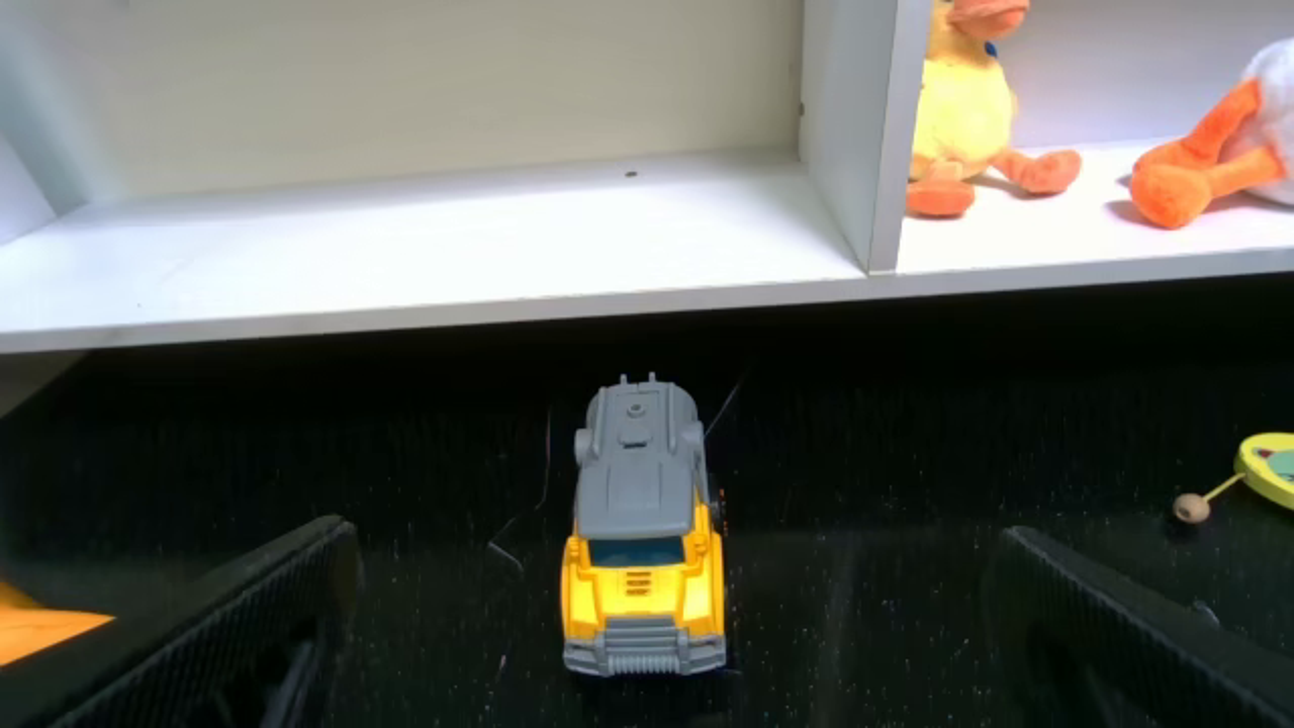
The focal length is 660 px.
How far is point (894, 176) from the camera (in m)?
0.27
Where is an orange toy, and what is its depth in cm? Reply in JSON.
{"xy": [1234, 158], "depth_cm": 30.0}
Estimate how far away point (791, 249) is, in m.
0.32
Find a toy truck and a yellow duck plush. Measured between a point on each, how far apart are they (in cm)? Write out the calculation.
Toy truck: pixel (643, 544), depth ≈ 21.7 cm
Yellow duck plush: pixel (967, 100), depth ≈ 32.9 cm
Offset in the image plane ≈ 25.5 cm
Depth offset = 32.9 − 21.7 = 11.2 cm
Straight-line distance = √(offset in the image plane² + depth offset²) = √(25.5² + 11.2²) = 27.9 cm
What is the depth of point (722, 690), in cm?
23.5
